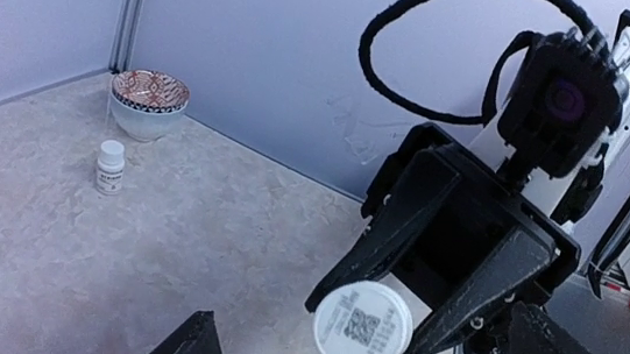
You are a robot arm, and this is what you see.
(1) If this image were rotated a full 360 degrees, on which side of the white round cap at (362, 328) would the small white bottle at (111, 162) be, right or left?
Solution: left
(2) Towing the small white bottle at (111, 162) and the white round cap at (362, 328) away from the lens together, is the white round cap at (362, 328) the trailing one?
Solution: yes
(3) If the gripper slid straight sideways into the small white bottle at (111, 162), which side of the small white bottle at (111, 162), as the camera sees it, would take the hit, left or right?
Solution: right
